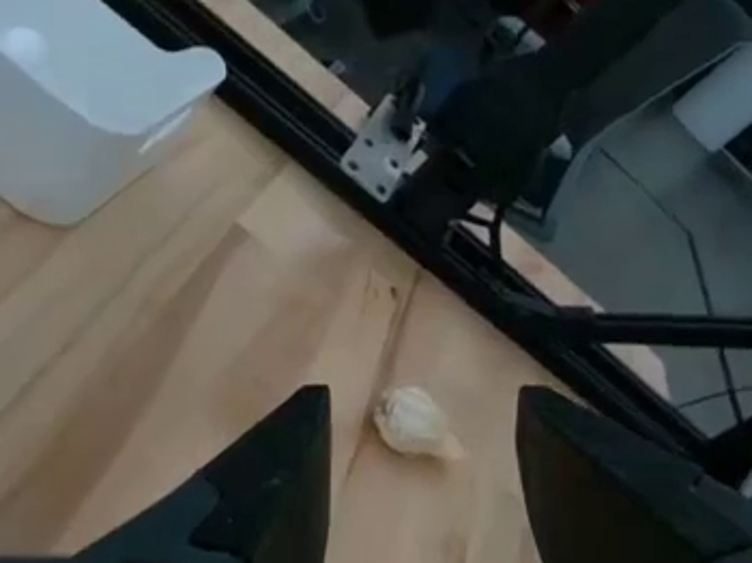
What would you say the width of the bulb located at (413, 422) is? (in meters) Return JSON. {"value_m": 0.042}
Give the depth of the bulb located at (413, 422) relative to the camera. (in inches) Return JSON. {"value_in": 16.7}
